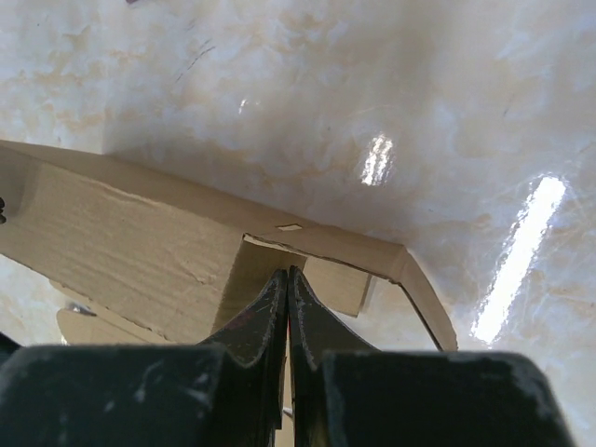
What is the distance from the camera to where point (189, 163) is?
245 millimetres

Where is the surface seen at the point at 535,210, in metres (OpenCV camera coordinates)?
(0.115, -0.008, 0.175)

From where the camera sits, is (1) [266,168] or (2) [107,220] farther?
(1) [266,168]

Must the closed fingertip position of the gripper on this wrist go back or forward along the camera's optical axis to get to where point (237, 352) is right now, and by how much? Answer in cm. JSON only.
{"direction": "back", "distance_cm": 7.9}

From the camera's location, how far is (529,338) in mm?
189

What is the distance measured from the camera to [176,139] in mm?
245

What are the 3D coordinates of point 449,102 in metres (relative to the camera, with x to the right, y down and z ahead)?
(0.075, -0.061, 0.179)

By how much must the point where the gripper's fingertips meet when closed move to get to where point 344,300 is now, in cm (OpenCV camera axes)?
(3.2, 2.5, 7.2)

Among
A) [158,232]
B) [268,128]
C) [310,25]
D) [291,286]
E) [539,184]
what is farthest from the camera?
[268,128]

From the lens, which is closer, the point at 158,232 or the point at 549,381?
the point at 158,232

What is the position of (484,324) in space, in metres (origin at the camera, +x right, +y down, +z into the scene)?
(0.101, 0.053, 0.196)

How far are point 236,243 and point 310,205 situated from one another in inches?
3.63

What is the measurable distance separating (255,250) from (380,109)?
0.107m

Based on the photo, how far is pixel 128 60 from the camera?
24.6 centimetres

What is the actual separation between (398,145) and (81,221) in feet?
0.513

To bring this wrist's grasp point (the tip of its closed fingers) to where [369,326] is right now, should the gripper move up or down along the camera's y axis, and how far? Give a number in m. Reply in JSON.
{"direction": "down", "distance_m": 0.040}

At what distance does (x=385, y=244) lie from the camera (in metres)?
0.195

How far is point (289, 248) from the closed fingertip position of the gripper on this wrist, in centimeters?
2.5

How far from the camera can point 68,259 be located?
0.521 ft

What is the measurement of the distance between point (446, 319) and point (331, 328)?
136 millimetres

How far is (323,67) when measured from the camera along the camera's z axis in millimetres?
198

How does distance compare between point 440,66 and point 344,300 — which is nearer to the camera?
point 440,66

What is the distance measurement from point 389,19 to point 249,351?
0.583ft

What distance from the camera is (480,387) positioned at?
32 millimetres

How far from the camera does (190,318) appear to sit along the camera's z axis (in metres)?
0.138

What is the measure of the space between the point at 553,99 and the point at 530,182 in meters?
0.038

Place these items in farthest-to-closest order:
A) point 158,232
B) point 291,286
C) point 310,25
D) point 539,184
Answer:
1. point 310,25
2. point 539,184
3. point 158,232
4. point 291,286
